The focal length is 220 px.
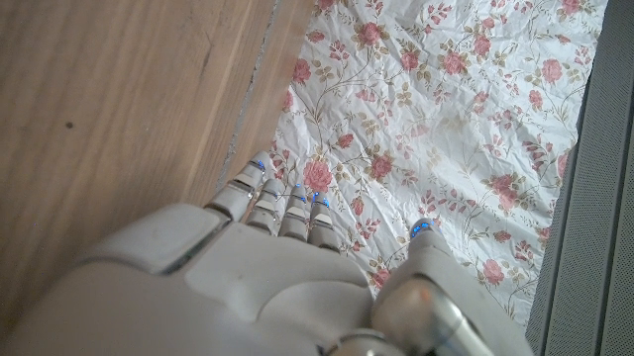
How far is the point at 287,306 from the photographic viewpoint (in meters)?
0.060

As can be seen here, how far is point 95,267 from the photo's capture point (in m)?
0.049

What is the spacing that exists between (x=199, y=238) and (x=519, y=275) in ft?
2.723

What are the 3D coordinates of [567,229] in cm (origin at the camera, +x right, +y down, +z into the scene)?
(131.9, 21.9, 118.8)

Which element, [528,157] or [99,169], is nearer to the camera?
[99,169]

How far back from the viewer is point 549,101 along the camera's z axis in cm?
63.3

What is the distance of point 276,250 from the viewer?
0.074 m

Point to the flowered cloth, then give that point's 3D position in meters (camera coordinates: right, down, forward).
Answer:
[447,109], at (0.344, -0.193, 0.602)

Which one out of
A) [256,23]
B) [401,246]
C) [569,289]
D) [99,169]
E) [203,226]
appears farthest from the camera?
[569,289]

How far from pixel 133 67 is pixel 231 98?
14.2 centimetres

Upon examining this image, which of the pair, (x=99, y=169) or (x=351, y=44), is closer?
(x=99, y=169)

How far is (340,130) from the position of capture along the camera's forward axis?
0.589 m

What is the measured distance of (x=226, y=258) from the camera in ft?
0.210

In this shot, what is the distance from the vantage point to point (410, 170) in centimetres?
59.5

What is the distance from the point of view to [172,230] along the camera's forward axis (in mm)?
65

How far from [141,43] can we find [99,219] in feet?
0.328

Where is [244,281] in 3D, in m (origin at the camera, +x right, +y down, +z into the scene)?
(-0.021, 0.024, 0.061)

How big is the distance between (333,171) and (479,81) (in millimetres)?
455
